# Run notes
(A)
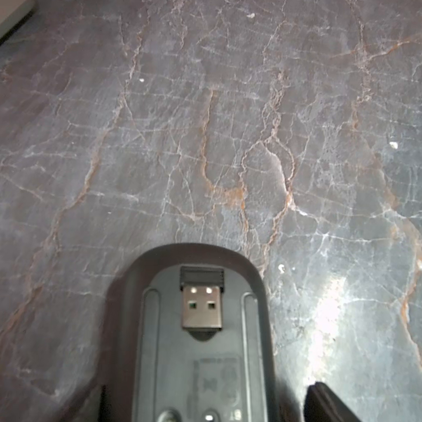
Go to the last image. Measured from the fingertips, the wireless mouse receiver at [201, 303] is 1.3 inches away.
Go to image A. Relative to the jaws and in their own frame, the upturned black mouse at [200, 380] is 0.1 inches to the left, 0.7 inches up and 0.3 inches back.
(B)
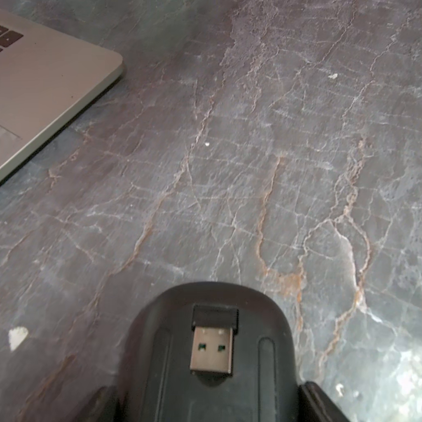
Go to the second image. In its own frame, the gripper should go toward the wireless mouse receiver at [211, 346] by 0.0 inches to the right and 0.9 inches up.
